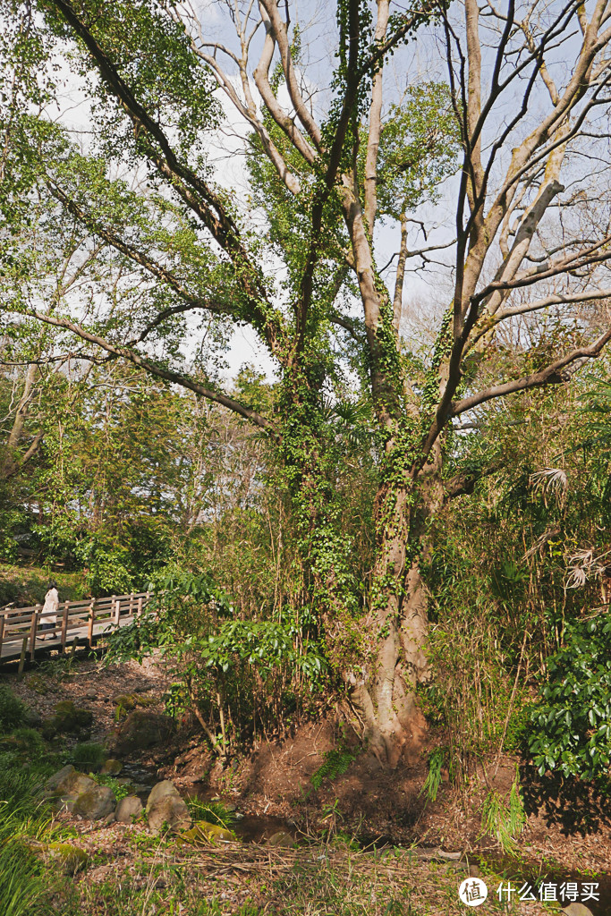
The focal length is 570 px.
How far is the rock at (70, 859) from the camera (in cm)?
368.8
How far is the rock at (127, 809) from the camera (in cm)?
496.1
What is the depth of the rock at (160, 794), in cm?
539.8
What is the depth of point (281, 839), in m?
4.969
